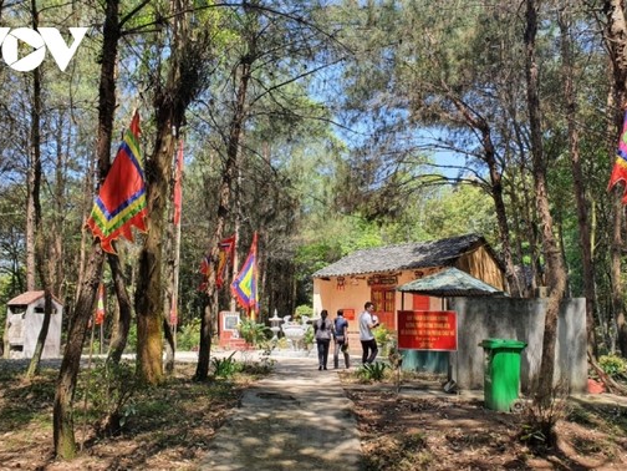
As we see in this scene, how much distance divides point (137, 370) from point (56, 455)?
3.50m

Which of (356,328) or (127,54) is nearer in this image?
(127,54)

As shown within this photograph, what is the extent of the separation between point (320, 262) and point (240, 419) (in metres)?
30.7

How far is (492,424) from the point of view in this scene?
802 centimetres

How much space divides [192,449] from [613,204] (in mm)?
20002

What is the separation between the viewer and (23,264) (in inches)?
1468

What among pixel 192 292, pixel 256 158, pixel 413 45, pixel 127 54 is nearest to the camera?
pixel 127 54

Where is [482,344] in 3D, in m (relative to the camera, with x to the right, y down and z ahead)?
(2.63, 1.70, 9.25)

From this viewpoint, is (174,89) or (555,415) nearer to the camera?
(555,415)

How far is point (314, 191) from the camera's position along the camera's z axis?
1278 inches

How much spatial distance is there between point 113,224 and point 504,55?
11455mm

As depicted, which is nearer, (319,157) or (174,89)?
(174,89)

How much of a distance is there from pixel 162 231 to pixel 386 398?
16.0 feet

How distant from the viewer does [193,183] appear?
2901cm

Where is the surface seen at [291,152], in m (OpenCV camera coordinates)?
(-1.13, -4.31, 31.07)

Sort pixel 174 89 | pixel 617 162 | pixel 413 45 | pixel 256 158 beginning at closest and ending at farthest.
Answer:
pixel 617 162 < pixel 174 89 < pixel 413 45 < pixel 256 158

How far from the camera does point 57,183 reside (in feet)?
94.6

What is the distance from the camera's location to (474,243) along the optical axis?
24190 millimetres

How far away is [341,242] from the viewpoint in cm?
3798

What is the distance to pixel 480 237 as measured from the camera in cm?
2462

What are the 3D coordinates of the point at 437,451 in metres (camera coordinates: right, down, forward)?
(1.41, 2.46, 6.78)

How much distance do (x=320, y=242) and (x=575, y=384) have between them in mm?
25196

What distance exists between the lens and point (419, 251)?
2624cm
